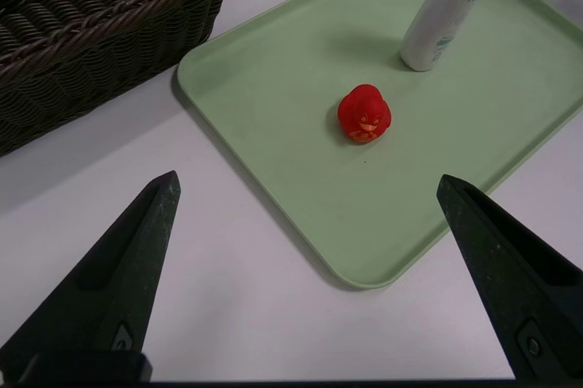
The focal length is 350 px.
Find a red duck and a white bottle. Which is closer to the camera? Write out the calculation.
Red duck: at (365, 117), depth ≈ 28.1 cm
White bottle: at (427, 44), depth ≈ 31.6 cm
Depths: 28.1 < 31.6
Answer: red duck
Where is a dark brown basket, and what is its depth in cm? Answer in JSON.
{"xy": [41, 57], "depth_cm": 21.4}
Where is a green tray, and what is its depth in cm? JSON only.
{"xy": [523, 69], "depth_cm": 35.5}
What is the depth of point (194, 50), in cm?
32.4
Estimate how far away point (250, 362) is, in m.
0.24
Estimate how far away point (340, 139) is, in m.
0.31
